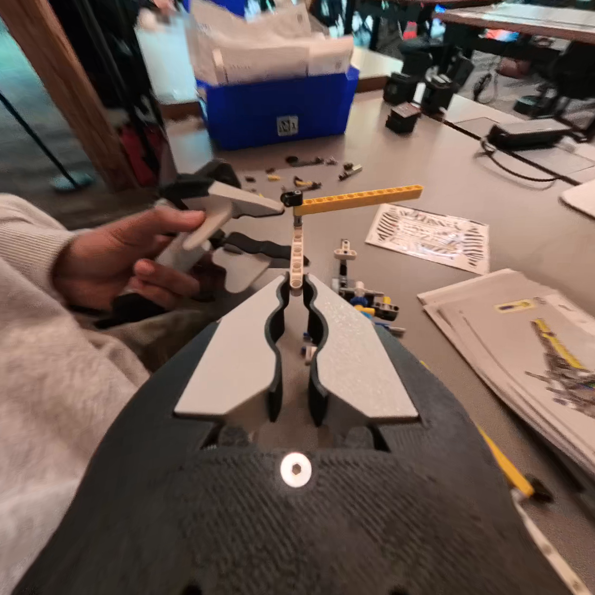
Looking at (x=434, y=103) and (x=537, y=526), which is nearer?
(x=537, y=526)

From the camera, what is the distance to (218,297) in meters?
0.28

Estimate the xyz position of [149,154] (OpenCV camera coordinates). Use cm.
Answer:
(-44.1, -42.6, 74.5)

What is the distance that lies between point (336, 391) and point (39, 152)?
10.819ft

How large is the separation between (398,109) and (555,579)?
2.221ft

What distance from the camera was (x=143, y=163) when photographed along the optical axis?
1.69 metres

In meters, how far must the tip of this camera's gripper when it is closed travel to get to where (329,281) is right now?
0.14

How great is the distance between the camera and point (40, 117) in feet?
8.58

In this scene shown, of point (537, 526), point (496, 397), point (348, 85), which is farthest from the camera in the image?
point (348, 85)

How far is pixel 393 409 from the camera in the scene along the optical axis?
65 millimetres

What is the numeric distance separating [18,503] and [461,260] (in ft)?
1.30

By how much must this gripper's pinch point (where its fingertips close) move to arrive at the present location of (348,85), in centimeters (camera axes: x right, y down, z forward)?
(9.4, -37.6, 30.6)

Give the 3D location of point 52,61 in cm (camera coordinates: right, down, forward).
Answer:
(-115.3, -111.4, 117.7)

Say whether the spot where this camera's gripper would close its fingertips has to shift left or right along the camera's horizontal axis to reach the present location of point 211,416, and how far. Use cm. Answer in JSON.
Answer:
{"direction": "left", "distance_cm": 2.2}

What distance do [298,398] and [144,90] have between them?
6.359 feet

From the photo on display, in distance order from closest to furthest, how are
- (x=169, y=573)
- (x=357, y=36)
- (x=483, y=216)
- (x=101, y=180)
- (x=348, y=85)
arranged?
(x=169, y=573) → (x=483, y=216) → (x=348, y=85) → (x=101, y=180) → (x=357, y=36)

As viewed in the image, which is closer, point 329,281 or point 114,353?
point 114,353

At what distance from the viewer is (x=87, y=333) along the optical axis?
214 millimetres

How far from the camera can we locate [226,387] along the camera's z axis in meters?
0.07

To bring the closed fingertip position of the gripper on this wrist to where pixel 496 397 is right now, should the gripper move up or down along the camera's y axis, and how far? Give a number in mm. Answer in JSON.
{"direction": "down", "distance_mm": 97}

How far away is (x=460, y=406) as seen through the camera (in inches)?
2.60

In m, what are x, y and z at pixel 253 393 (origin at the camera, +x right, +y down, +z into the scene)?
(-0.012, 0.026, 0.069)

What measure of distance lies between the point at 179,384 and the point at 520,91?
4.42 metres

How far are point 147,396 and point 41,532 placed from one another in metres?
0.10

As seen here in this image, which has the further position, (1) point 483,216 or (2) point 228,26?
(2) point 228,26

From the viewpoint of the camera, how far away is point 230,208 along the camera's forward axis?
0.18 m

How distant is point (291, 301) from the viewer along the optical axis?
272 millimetres
